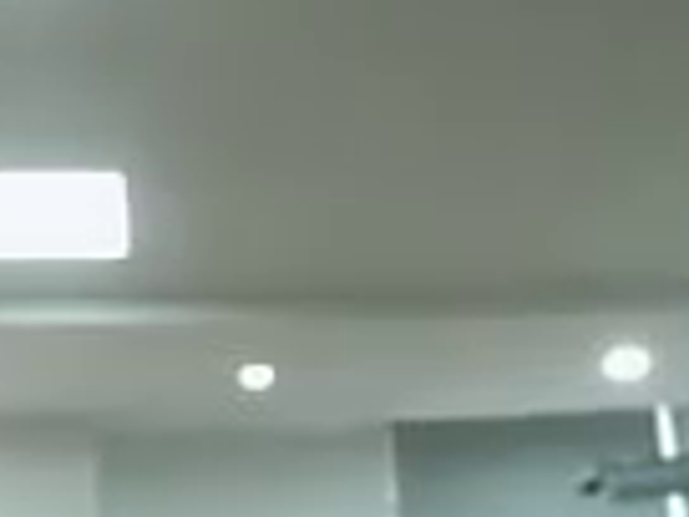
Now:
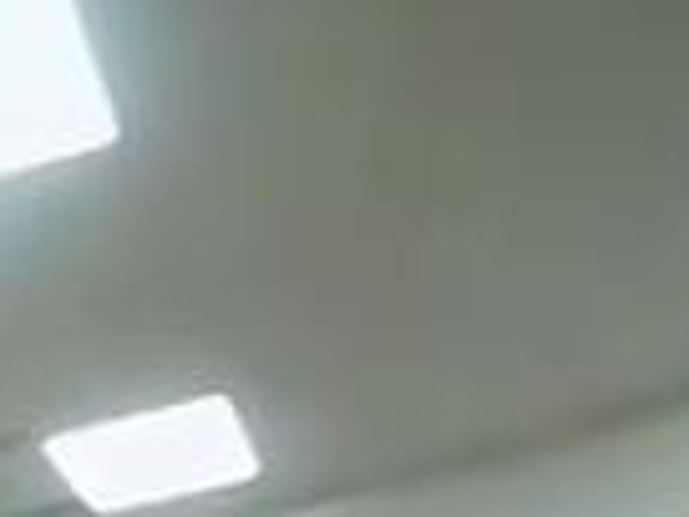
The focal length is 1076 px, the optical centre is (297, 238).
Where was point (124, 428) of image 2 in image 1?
[14, 182]
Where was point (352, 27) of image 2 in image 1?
out of view
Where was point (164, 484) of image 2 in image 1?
[35, 245]
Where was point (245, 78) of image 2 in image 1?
out of view
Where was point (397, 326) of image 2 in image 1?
[308, 152]
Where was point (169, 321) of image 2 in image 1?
[95, 89]
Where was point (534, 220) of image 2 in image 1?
[470, 88]
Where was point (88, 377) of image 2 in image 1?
out of view
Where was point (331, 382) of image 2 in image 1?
[228, 188]
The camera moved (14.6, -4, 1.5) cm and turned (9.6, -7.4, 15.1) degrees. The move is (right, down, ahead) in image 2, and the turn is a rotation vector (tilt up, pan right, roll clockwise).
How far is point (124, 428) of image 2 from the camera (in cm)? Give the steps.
In image 1: (14, 182)
Lens distortion: too large to triangulate
Depth ≈ 323.7 cm
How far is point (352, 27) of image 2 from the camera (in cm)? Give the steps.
In image 1: out of view, so can't triangulate
Depth ≈ 215.2 cm
